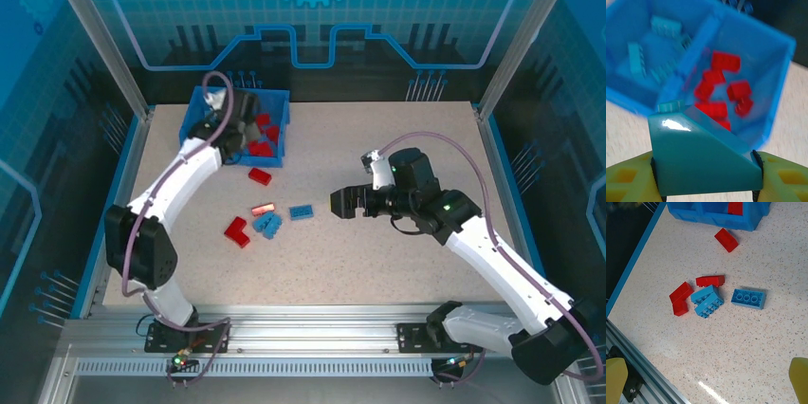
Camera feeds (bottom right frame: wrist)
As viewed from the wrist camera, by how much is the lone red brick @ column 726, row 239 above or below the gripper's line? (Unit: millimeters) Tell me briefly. Shift 36 millimetres up to line up.
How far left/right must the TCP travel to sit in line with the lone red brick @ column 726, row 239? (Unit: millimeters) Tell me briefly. Probably 50 millimetres to the right.
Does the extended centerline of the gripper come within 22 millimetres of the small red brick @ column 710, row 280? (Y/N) N
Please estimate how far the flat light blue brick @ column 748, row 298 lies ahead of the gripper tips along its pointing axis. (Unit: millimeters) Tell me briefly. Approx. 242 millimetres.
